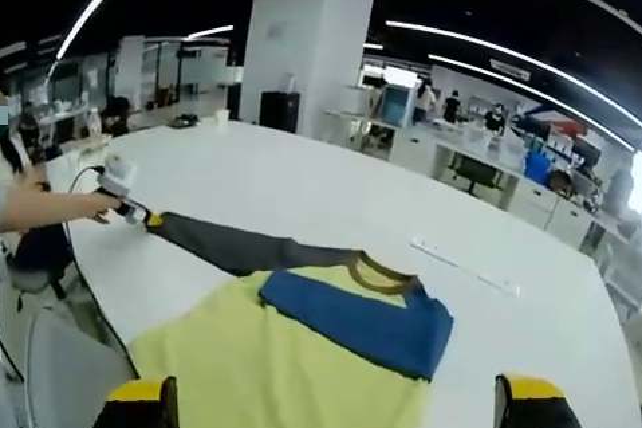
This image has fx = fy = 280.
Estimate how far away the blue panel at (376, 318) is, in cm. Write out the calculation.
Real size ≈ 30.7 cm
Edges: (268, 279), (446, 344)
Apparent size = √((446 − 268)² + (344 − 279)²) = 189 px
Distance = focal length × real size / apparent size = 280 × 30.7 / 189 = 45.5 cm
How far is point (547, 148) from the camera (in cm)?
379.7
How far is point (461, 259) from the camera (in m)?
0.646
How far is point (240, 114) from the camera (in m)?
3.128
